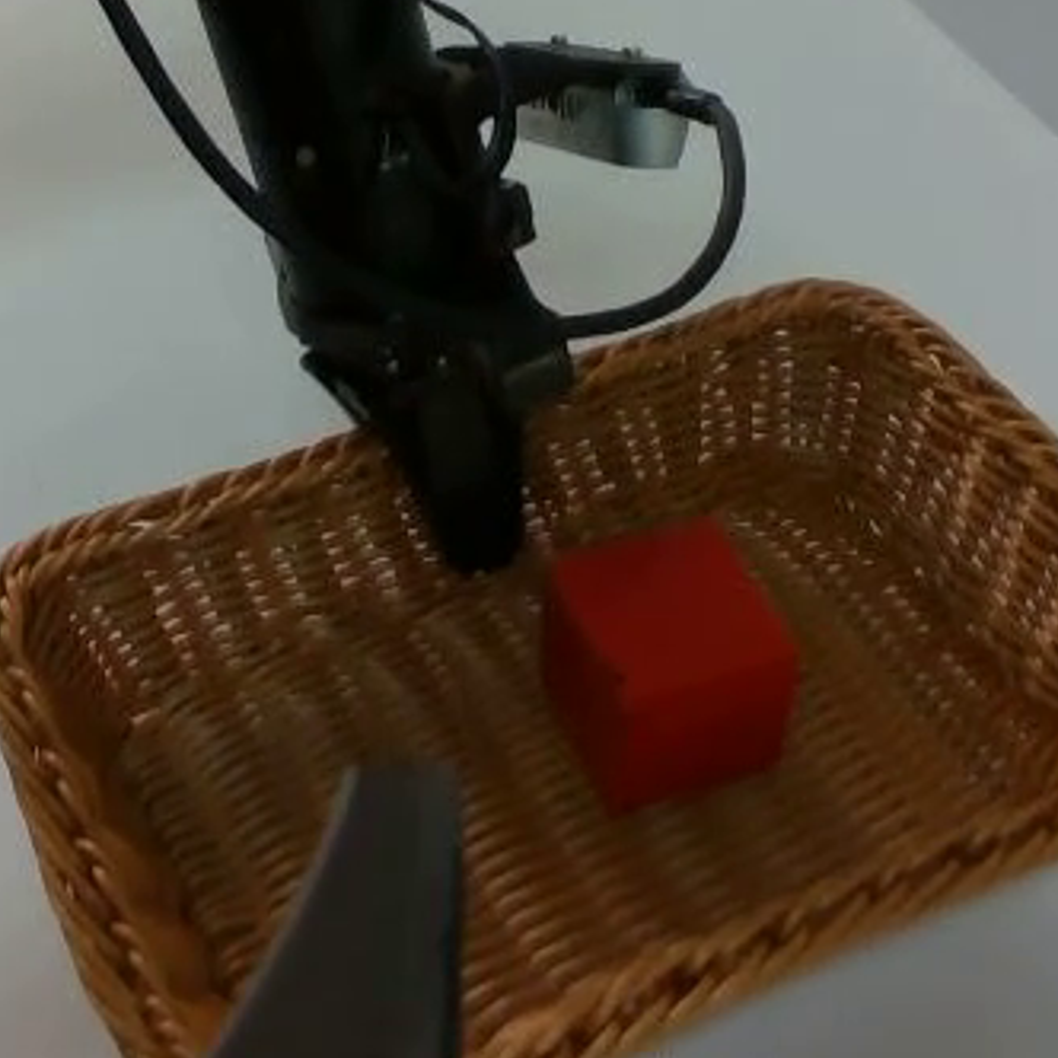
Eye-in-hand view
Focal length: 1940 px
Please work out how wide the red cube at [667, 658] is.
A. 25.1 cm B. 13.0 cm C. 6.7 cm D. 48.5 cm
C
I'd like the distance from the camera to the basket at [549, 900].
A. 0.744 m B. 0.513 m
B
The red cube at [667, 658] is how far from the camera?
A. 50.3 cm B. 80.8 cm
A
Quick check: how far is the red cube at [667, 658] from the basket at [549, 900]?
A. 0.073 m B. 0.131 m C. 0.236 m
A
